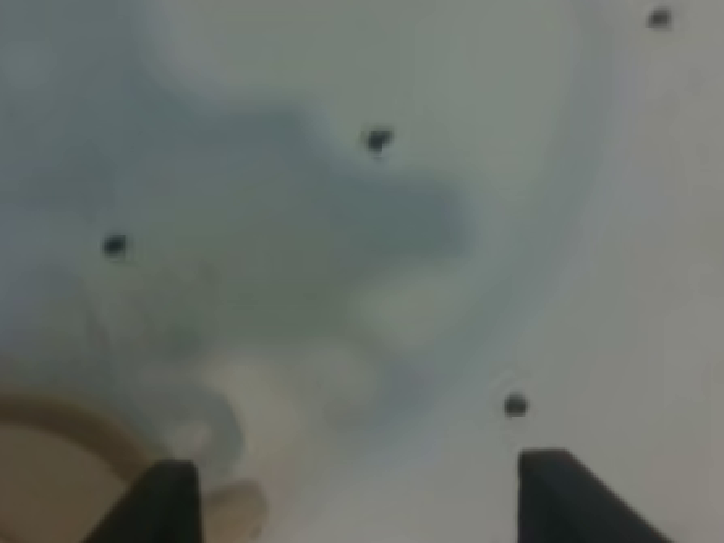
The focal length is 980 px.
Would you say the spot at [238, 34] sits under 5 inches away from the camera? nope
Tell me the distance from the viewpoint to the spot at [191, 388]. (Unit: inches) Depth: 10.6 inches.
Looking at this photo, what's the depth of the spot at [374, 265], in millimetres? 285 millimetres, roughly.
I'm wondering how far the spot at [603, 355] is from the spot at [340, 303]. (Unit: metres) 0.078 metres or so.
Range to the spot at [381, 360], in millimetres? Around 283 millimetres.
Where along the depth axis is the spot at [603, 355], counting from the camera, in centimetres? 29.2 centimetres.
